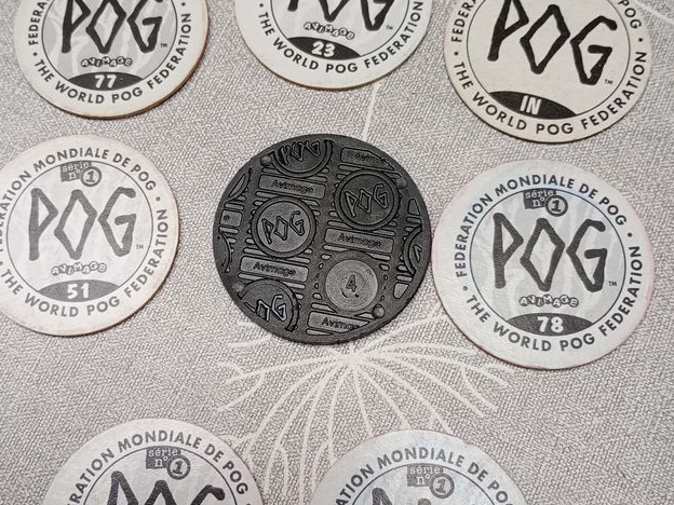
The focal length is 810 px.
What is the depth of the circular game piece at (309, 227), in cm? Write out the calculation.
Edge pixels: (212, 239), (431, 239)
Physical span ≈ 4.2 cm
Apparent span = 431 - 212 = 219 px
Distance = focal length · physical span / apparent span = 810 · 4.2 / 219 = 15.5 cm
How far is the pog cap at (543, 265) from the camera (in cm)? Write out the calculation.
Edge pixels: (431, 265), (654, 265)
Physical span ≈ 4.2 cm
Apparent span = 654 - 431 = 223 px
Distance = focal length · physical span / apparent span = 810 · 4.2 / 223 = 15.3 cm
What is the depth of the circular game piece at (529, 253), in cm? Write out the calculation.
Edge pixels: (431, 266), (654, 266)
Physical span ≈ 4.2 cm
Apparent span = 654 - 431 = 223 px
Distance = focal length · physical span / apparent span = 810 · 4.2 / 223 = 15.3 cm
